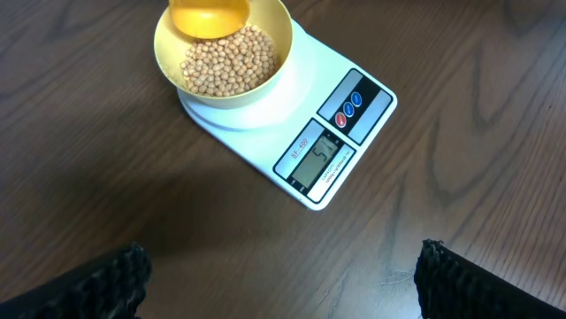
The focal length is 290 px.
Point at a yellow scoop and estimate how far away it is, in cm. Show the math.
Position in the image: (208, 16)
Opposite edges: (172, 19), (247, 19)
Apparent span = 247 - 172 = 75 px
True span ~ 6.5 cm
Distance from the camera = focal length * true span / apparent span = 290 * 6.5 / 75 = 25.1 cm
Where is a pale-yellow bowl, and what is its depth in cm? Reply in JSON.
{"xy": [224, 53], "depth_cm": 27.9}
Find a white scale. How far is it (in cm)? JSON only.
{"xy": [340, 133], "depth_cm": 28.6}
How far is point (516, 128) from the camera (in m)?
0.307
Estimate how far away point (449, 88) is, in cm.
32.1
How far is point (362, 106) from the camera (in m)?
0.295
